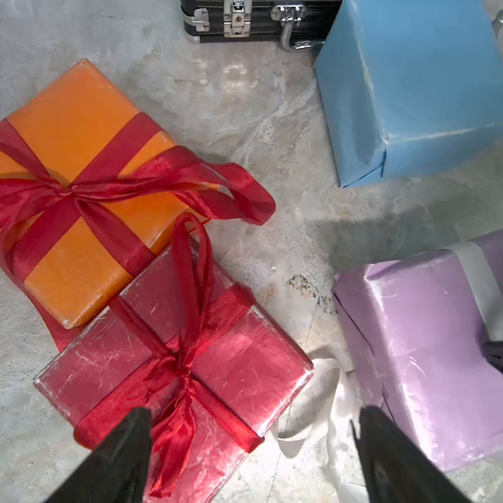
Does a leftward nudge carry the orange box located at (84, 103) toward the centre or away from the centre of the image?
away from the centre
Gust hitting the blue box located at (415, 86) on its outward-facing side: would it move left or right in the photo?
left
